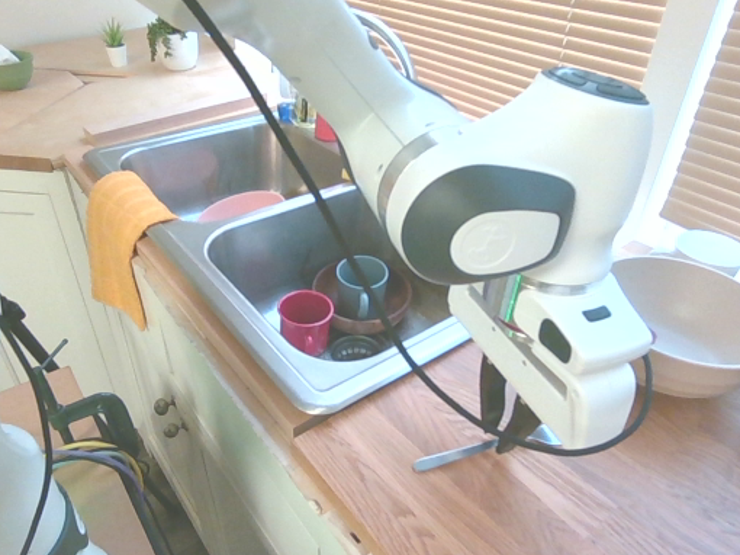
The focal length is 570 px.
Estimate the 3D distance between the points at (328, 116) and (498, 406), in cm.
32.4
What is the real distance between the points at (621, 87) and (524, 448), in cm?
33.1
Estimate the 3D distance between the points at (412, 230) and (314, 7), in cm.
14.8
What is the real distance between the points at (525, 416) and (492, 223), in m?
0.22
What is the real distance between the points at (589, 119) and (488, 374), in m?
0.27
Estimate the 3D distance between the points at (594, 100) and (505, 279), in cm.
13.8
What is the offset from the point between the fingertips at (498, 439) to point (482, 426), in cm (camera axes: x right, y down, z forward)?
-1.4, -1.1, 0.7
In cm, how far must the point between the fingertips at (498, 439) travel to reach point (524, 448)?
3.2
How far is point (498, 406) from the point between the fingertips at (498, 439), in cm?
3.4
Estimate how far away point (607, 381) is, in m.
0.39
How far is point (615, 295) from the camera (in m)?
0.41
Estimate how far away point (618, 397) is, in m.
0.39
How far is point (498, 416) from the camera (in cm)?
56.1
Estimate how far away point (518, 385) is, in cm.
47.1
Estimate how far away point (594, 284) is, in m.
0.40
